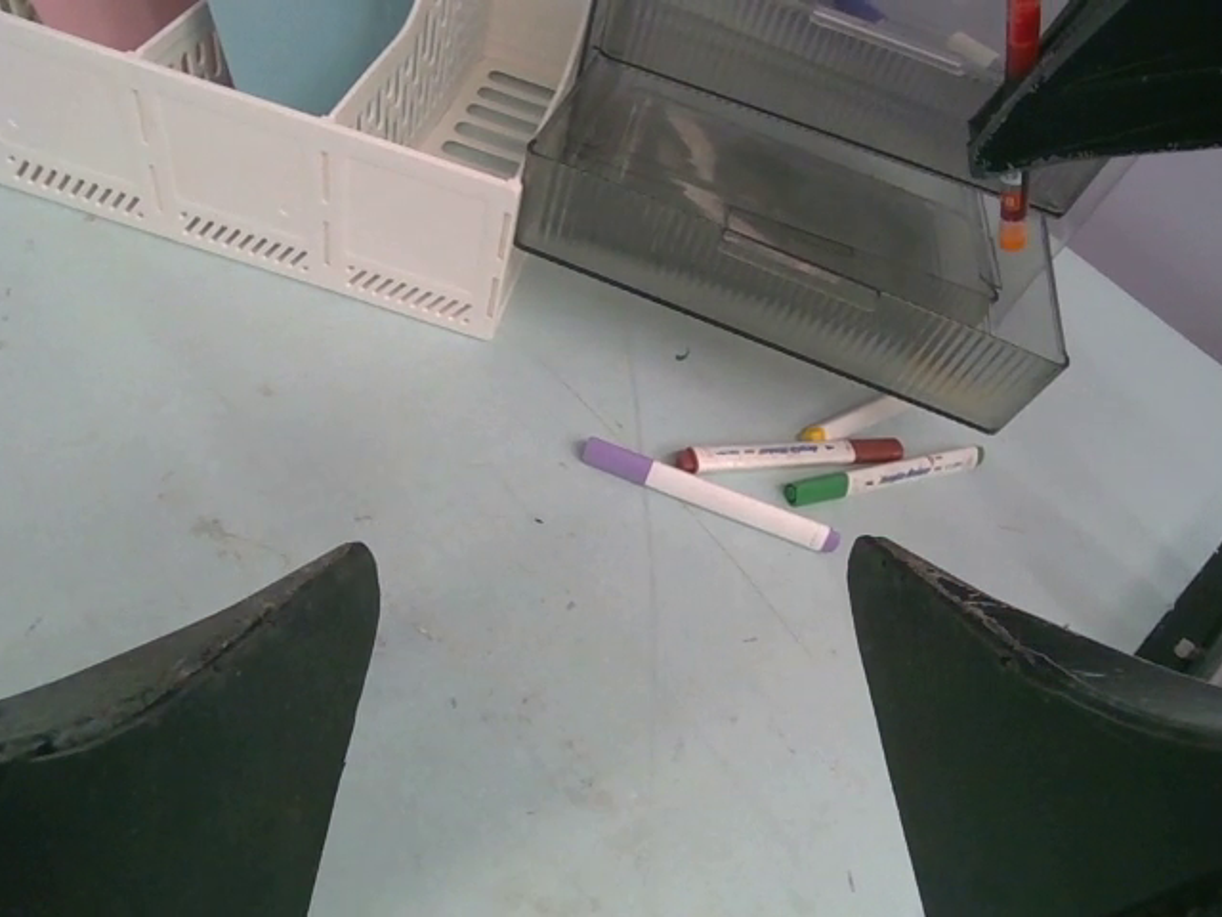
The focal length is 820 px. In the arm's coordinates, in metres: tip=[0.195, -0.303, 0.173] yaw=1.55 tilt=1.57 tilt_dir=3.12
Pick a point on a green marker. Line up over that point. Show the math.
Green marker: pixel (837, 486)
Spot straight below the gripper: (488, 820)
Gap right in the picture ~ 0.149 m
Gap up in the picture ~ 0.159 m
Picture right, in the arm's axes = (cos(yaw), sin(yaw)) = (cos(1.55), sin(1.55)) = (0.021, 1.000)
Picture up, in the arm's axes = (-sin(yaw), cos(yaw)) = (-1.000, 0.021)
Move = gap right * picture right + gap up * picture up = 0.149 * (0.021, 1.000) + 0.159 * (-1.000, 0.021) = (-0.156, 0.152) m
New position = tip + move = (0.195, -0.303) + (-0.156, 0.152) = (0.039, -0.151) m
Length of the move = sqrt((-0.156)**2 + 0.152**2) = 0.218 m
Lined up before moving (within 0.02 m)? 0.218 >= 0.02, so no
